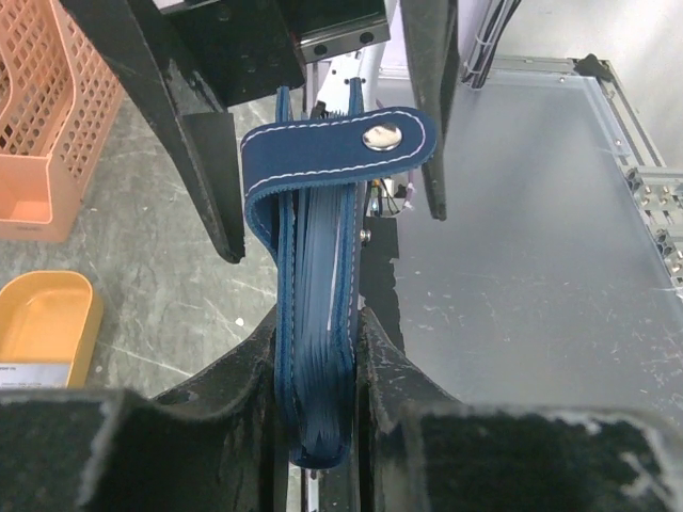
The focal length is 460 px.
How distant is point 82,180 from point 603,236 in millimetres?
732

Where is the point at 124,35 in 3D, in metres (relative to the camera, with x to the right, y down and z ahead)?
(-0.066, -0.067, 0.140)

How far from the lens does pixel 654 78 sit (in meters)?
1.012

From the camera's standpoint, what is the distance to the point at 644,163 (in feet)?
2.426

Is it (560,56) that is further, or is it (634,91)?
(634,91)

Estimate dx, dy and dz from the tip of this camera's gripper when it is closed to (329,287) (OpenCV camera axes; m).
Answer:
(0.001, -0.011, -0.045)

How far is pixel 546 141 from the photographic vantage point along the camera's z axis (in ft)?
2.475

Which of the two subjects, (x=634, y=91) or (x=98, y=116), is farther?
(x=634, y=91)

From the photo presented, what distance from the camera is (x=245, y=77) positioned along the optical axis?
7.54 inches

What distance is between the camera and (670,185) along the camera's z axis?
702mm

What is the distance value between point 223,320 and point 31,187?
0.985 feet

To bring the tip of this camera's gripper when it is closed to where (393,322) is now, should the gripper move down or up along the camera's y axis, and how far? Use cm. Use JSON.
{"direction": "down", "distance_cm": 6.2}

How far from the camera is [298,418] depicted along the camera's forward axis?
103 mm

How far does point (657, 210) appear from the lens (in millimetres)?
680

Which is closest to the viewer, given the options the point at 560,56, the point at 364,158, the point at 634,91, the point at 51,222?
the point at 364,158

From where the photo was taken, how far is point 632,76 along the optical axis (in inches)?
39.55

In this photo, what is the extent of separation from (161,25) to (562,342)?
560mm

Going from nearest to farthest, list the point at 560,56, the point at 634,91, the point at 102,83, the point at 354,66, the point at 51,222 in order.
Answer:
1. the point at 354,66
2. the point at 51,222
3. the point at 102,83
4. the point at 560,56
5. the point at 634,91

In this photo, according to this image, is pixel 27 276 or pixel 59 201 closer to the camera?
pixel 27 276

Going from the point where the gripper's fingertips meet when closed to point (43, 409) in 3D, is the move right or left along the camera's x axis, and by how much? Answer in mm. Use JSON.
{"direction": "left", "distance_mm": 18}

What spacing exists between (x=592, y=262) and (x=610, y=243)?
0.167ft

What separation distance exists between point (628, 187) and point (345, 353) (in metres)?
0.769

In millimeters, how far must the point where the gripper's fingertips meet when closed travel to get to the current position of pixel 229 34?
111

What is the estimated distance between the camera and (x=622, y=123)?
79.1 cm

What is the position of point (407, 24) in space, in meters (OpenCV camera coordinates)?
(0.020, -0.069, 0.136)

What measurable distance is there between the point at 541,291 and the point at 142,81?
1.858 feet

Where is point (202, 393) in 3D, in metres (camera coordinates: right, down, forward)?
(-0.023, 0.023, 0.077)
